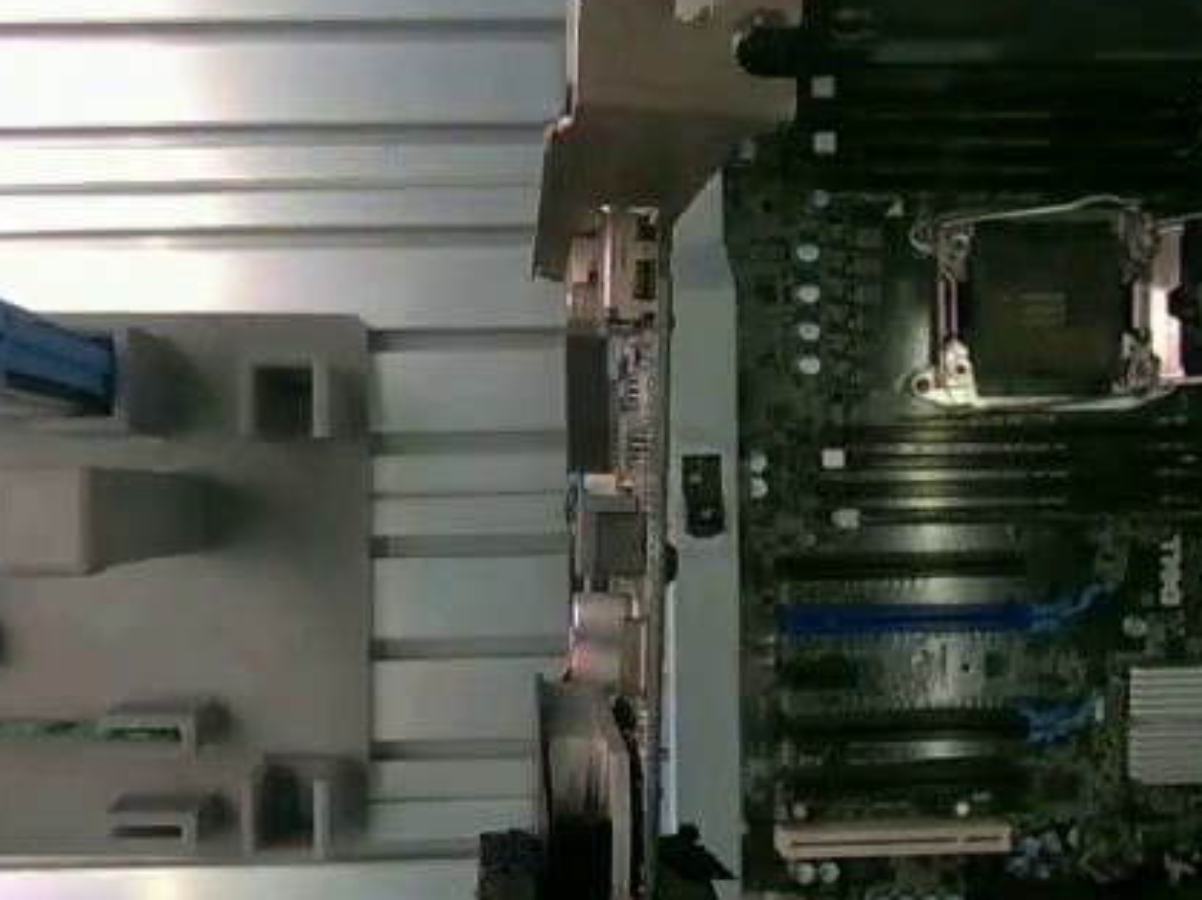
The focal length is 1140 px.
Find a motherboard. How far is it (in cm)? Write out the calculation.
Position in the image: (1071, 352)
Opposite edges: (1058, 87), (1082, 881)
Size in pixels = √((1082 - 1058)² + (881 - 87)²) = 794 px
Real size ≈ 30.1 cm
Distance = focal length × real size / size in pixels = 1140 × 30.1 / 794 = 43.2 cm
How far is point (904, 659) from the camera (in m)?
0.428
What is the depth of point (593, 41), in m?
0.111
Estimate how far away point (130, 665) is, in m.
0.435
